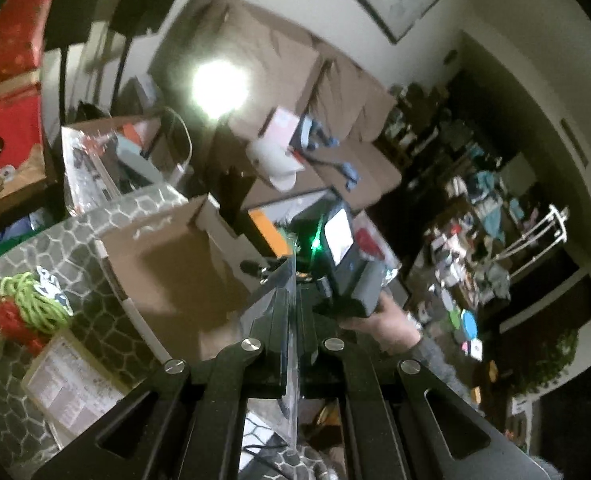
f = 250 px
How far is the point at (380, 48) from me, looking through this camera, in cm? Roughly is fine. Reply in plain English. The photo places the point at (380, 48) at a depth of 145 cm.
Assess if the point at (348, 351) is at a larger distance from the camera than the point at (285, 198). no
Estimate the camera's range to the point at (123, 346). Measure in cm. Roughly is fine. Reply in plain English. The point at (123, 346) has a depth from the camera of 22 cm.
Estimate how far from the lens the point at (282, 327) is. Measure in cm. Roughly is fine. Reply in plain English. From the viewpoint of this photo, the point at (282, 327) is 9 cm away.
How far do you reckon the point at (348, 351) is from the point at (123, 346), in cm? Roughly is fine. Reply in plain English. As the crow flies, the point at (348, 351) to the point at (123, 346) is 28 cm.
